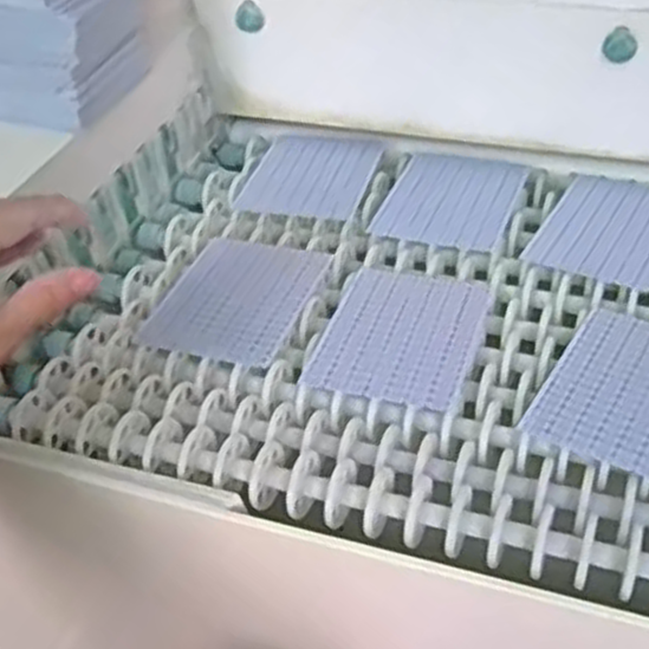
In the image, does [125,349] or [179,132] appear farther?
[179,132]

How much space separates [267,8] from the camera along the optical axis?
76.9 cm

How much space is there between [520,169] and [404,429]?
1.009 ft

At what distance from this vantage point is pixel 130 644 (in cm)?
73.7

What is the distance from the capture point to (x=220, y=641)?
0.738 metres

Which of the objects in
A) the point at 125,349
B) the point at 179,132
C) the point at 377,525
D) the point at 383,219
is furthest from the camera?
the point at 179,132

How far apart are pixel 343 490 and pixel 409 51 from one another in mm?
401

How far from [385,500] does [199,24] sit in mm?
480

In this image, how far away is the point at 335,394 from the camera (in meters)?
0.575

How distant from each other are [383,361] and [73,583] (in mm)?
355

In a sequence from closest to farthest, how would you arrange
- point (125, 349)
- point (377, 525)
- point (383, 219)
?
point (377, 525), point (125, 349), point (383, 219)

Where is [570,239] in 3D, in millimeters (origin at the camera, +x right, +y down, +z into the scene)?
(187, -64, 676)

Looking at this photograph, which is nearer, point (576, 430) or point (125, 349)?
point (576, 430)

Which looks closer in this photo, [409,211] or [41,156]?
[41,156]

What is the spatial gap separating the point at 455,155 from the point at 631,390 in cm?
31.5

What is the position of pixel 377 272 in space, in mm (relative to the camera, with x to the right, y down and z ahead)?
(40, -38, 671)

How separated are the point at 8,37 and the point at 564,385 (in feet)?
1.479

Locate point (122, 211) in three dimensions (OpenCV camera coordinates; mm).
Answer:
(-162, -90, 737)

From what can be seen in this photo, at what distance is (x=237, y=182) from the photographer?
0.787m

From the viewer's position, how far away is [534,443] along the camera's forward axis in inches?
21.01

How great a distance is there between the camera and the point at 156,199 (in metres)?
0.780

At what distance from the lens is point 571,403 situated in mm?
541

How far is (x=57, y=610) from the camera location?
0.755 meters
